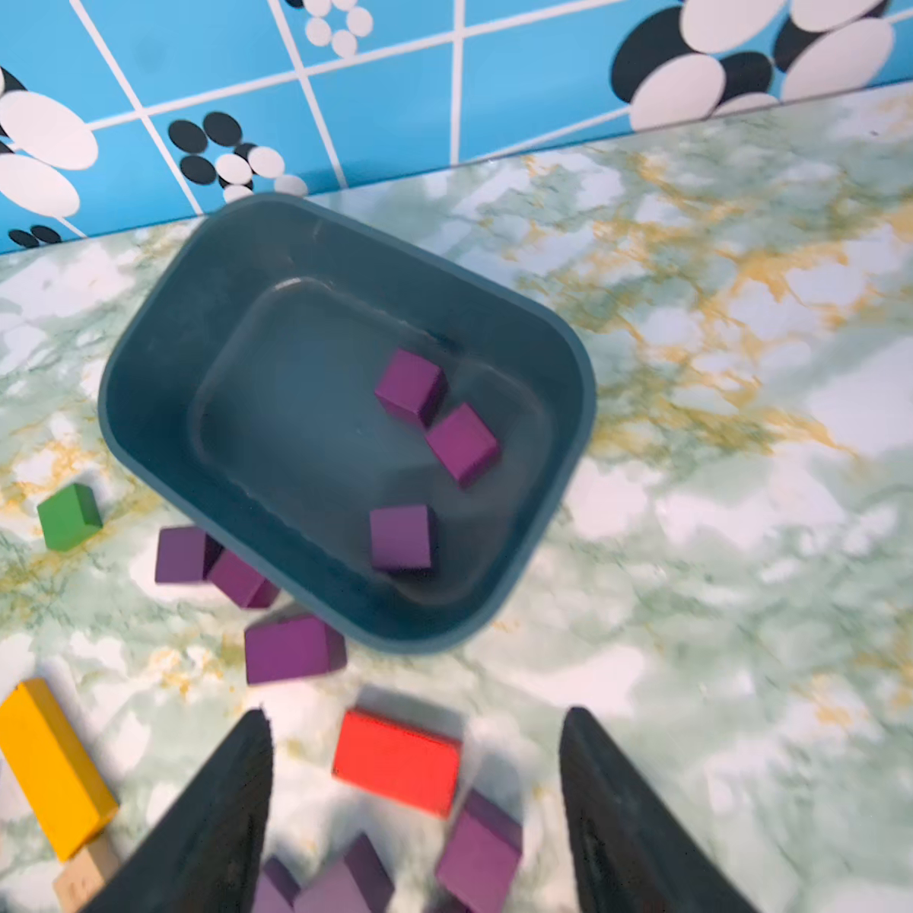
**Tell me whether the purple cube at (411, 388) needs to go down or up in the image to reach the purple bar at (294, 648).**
down

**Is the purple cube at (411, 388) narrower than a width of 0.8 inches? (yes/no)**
no

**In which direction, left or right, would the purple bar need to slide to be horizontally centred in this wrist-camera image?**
right

